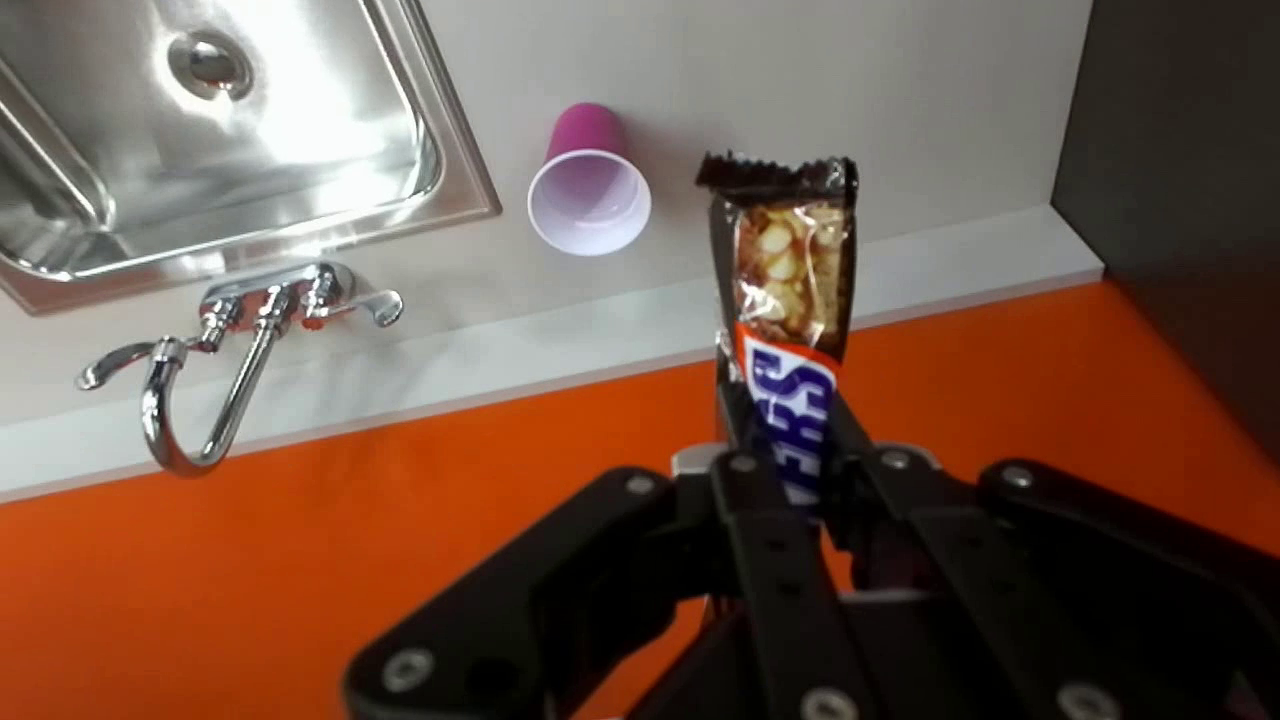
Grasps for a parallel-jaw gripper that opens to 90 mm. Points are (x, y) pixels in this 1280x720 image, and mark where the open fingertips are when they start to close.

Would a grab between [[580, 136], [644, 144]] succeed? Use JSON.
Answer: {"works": false, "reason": "finger_hits_object"}

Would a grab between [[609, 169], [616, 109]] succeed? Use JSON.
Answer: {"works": true}

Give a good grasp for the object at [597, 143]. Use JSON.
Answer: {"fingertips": [[530, 171], [632, 129]]}

